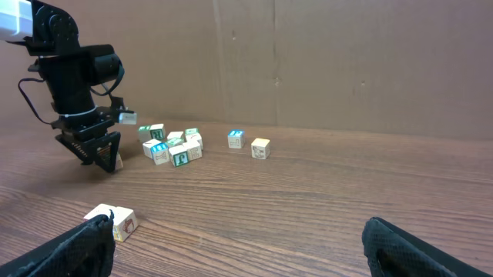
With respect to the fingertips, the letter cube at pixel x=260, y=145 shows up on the right side of the frame.
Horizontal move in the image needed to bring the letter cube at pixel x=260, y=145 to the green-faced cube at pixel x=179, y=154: left.
